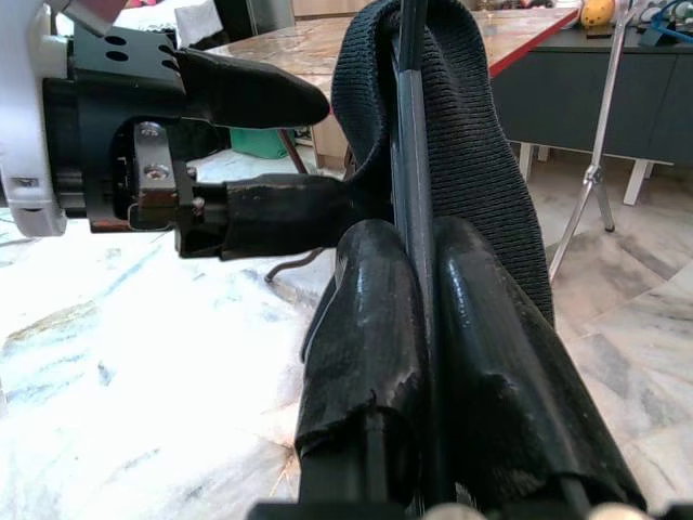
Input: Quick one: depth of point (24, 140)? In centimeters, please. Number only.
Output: 11.4
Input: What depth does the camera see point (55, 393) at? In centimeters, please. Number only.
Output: 115.7
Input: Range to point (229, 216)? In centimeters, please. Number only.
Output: 12.8
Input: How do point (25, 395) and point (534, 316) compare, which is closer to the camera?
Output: point (534, 316)
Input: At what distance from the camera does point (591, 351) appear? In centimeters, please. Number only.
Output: 106.1
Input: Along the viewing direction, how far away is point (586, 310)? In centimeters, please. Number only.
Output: 117.0
